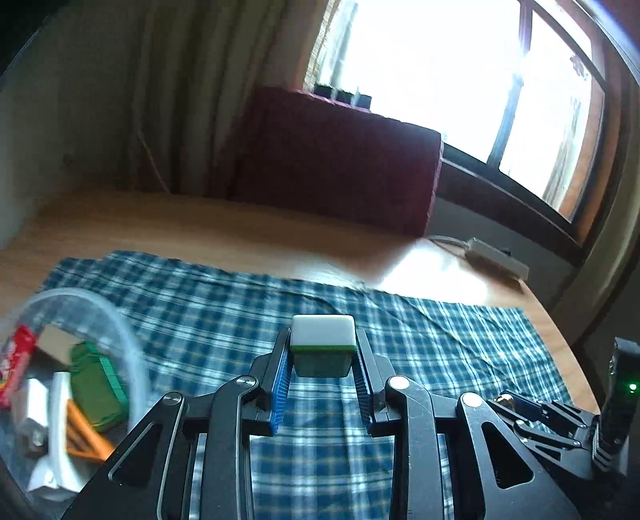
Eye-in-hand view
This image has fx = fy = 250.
the point at column 201, row 375 camera distance:
16.8 centimeters.
line length the point at column 353, row 75 to the point at column 497, row 148:
57.3 centimeters.
viewer distance to the point at column 297, row 180:
48.5 centimeters.
viewer distance to the point at column 497, row 148:
64.3 centimeters.
est. distance the point at column 321, row 133 to the point at column 201, row 375:
46.2 centimeters.
which nearer the point at column 353, row 75 vs the point at column 399, row 315:
The point at column 399, row 315.
the point at column 321, row 133 depth from viewpoint:
44.3 centimeters.
straight-line distance the point at column 297, row 180 to the point at column 477, row 267:
43.3 centimeters.
